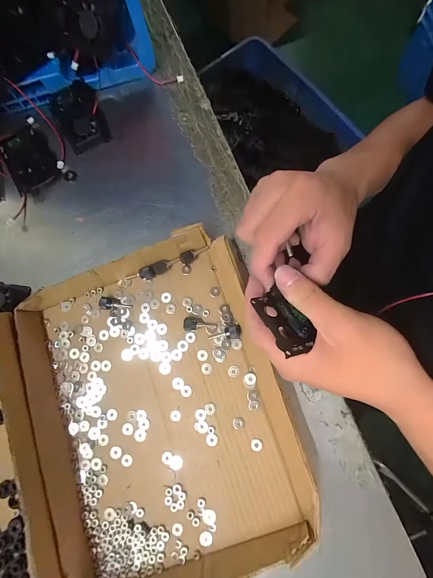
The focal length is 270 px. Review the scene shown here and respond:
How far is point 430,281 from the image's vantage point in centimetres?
29.6

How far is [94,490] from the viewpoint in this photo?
0.913 ft

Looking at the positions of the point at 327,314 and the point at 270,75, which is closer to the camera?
the point at 327,314

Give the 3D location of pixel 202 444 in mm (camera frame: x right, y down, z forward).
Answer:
(-15, 164, 279)

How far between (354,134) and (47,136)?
0.913 metres

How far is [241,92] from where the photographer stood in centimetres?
94.5

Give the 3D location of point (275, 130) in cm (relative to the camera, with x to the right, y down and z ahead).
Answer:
(21.2, -57.0, 95.6)

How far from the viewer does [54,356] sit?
30.9 cm

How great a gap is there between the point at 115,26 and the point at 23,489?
0.518m

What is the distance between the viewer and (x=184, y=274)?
1.031 ft

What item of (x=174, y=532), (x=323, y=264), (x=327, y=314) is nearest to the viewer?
(x=327, y=314)

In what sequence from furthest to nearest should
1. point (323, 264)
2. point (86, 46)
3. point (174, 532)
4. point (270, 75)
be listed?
point (270, 75) > point (86, 46) > point (174, 532) > point (323, 264)

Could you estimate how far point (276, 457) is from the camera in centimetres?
27.2

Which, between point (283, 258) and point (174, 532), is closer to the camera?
point (283, 258)

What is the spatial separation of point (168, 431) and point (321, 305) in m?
0.215

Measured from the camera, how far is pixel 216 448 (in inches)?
10.89

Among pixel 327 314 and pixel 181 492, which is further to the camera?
pixel 181 492

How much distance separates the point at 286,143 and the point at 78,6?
784 mm

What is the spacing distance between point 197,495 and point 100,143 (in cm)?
43.5

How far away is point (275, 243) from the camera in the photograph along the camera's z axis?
0.643ft

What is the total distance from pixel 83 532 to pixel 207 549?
0.415ft

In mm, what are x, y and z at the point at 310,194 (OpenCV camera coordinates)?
(65, -65, 183)

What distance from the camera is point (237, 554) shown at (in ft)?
0.822
